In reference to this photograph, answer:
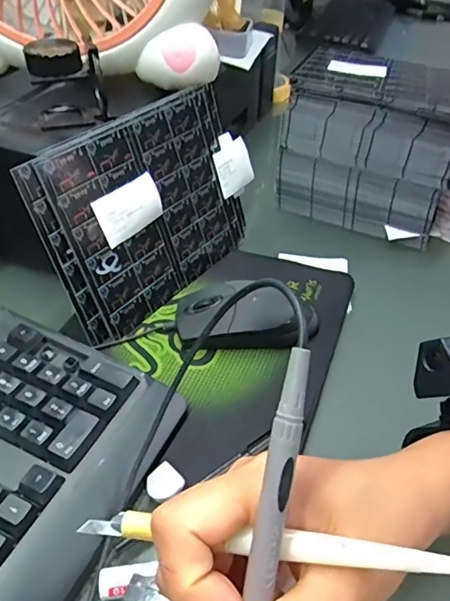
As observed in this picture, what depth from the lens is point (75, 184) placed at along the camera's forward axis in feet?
1.165

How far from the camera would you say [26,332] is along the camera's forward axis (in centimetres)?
35.2

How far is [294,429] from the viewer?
0.163 metres

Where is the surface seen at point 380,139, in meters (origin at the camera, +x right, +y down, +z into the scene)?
(0.149, -0.153, 0.479)

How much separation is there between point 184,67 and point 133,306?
0.673ft

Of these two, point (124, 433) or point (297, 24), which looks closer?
point (124, 433)

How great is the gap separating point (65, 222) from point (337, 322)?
0.232m

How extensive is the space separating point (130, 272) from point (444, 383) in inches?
9.87

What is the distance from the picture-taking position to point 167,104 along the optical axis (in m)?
0.412

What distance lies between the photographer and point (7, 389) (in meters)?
0.318

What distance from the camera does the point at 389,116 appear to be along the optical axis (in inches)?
18.28

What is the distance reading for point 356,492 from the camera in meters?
0.186

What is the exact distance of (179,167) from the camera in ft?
1.420

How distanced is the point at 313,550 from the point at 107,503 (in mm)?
156

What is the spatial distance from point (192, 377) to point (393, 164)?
28.9cm

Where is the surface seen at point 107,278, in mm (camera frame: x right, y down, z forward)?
(-89, -16, 386)

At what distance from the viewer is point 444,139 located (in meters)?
0.459

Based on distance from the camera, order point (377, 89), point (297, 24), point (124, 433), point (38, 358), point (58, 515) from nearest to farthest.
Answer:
point (58, 515), point (124, 433), point (38, 358), point (377, 89), point (297, 24)

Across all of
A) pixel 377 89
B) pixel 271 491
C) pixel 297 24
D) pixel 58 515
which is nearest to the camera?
pixel 271 491

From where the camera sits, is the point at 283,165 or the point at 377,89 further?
the point at 283,165

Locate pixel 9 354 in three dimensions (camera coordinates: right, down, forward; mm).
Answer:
(-142, 36, 337)

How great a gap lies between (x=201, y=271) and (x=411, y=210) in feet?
0.728

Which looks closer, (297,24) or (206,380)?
(206,380)
